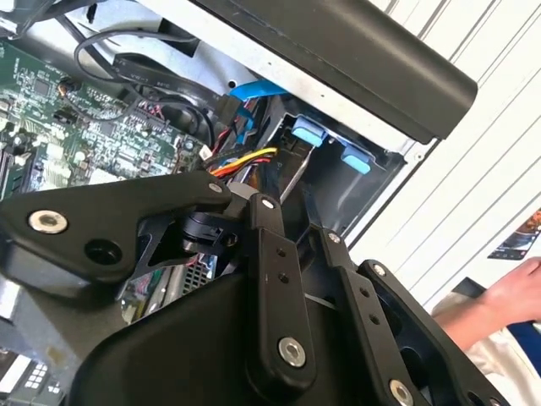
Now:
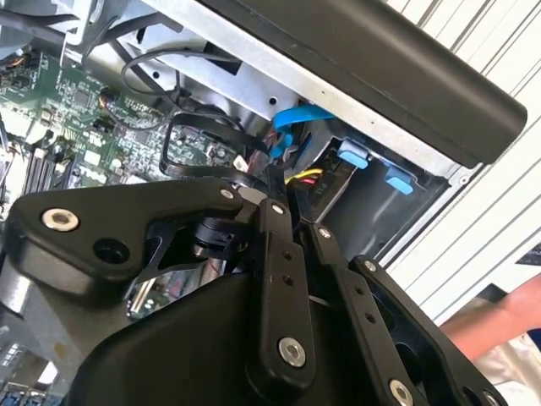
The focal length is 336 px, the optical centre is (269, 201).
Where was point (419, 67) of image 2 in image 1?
[366, 37]
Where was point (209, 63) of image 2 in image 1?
[164, 44]
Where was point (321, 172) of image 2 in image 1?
[276, 150]
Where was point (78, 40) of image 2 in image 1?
[10, 6]
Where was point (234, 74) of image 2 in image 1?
[191, 55]
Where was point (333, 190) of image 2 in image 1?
[291, 170]
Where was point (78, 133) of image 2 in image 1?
[39, 125]
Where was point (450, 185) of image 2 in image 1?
[406, 162]
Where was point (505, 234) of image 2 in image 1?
[478, 226]
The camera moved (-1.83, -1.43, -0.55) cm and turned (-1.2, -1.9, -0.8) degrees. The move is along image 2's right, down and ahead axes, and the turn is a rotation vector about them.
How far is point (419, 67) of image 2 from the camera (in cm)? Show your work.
Same point in image 1: (366, 37)
Lens distortion: small
Without the rotation = (366, 37) rotated by (1.2, 1.9, 0.8) degrees = (382, 28)
Shift in y = 28 - 67 = -39 px
Pixels from centre = 28 - 201 = -173 px
Depth = (focal length * move down - pixels from centre * move ahead) / shift = (336 * (-1.43) - (-173) * (-0.55)) / (-39) = (-480.48 - 95.15) / (-39) = -575.63 / (-39) = 14.8 cm
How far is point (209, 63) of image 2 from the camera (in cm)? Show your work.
Same point in image 1: (164, 44)
Lens distortion: small
Without the rotation = (164, 44) rotated by (1.2, 1.9, 0.8) degrees = (177, 36)
Shift in x = 177 - 209 = -32 px
Pixels from centre = 177 - 269 = -92 px
Depth = (focal length * move right - pixels from centre * move ahead) / shift = (336 * (-1.83) - (-92) * (-0.55)) / (-32) = (-614.88 - 50.6) / (-32) = -665.48 / (-32) = 20.8 cm
